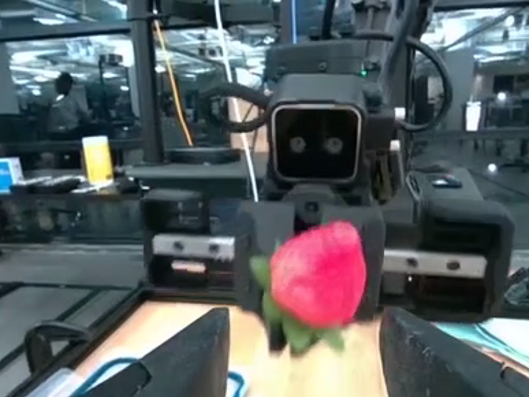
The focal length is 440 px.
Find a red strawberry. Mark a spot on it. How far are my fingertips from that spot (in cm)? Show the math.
Where the fingertips would meet: at (308, 328), depth ≈ 11.0 cm
Red strawberry: at (316, 264), depth ≈ 13.9 cm
Ahead = object depth − fingertip depth = 13.9 − 11.0 = 2.9 cm
Right of the fingertips ≈ 0.5 cm
Down from the fingertips ≈ -1.5 cm
Straight-line distance = √(ahead² + right² + down²) = √(2.9² + 0.5² + (-1.5)²) = 3.3 cm
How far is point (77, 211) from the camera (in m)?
3.647
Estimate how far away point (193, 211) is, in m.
0.235
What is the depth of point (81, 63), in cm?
340.7
